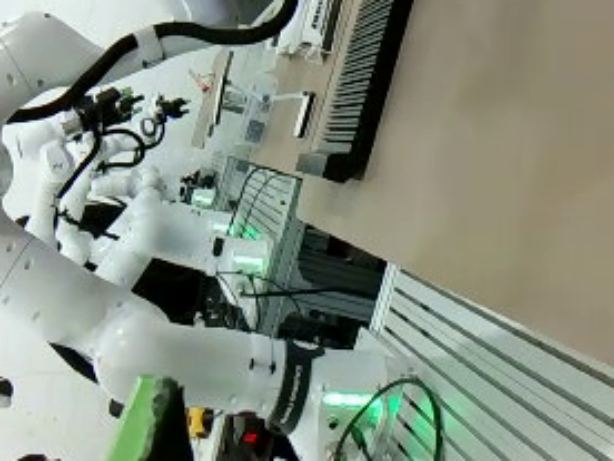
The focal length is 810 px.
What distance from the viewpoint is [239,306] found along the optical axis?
231.4 centimetres

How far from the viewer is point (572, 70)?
51.6 centimetres

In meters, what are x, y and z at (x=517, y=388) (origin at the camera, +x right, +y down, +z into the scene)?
(0.206, 0.159, 0.768)

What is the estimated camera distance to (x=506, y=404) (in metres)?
0.779

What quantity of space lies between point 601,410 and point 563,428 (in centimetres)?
5.7

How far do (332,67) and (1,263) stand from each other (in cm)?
128.3

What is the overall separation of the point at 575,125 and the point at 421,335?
57.3cm

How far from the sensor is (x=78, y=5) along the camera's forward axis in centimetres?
507.9

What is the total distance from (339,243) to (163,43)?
4.299ft

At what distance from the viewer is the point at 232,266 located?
226.8cm

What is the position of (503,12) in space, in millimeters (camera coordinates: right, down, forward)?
(169, -187, 658)

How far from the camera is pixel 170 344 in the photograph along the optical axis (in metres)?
1.018

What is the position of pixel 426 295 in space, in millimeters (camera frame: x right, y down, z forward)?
(156, 86, 1050)

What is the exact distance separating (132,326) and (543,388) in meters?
0.535

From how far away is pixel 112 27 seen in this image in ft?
16.949

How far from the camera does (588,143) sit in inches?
18.65

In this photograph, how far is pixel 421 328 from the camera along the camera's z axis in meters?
1.034

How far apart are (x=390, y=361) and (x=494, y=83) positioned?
54.5 cm
